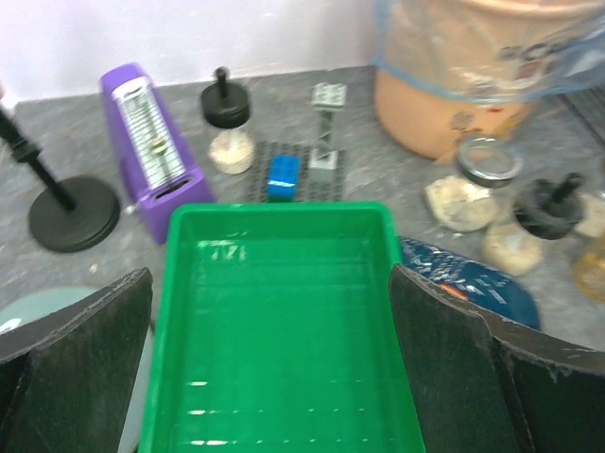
Along the viewing direction, how far away is the spot at pixel column 56, row 274, in inches?
Answer:
18.4 inches
How far away from the viewer does the spot at pixel column 46, row 121 sit, in inches?
Answer:
23.8 inches
How far off is the spot at pixel column 473, row 74 from whoever took this picture, in inches?
Answer:
17.7 inches
Distance from camera to the spot at pixel column 419, row 202 minus distance to the spot at pixel column 65, row 239: what is it, in inches?
Answer:
3.0 inches
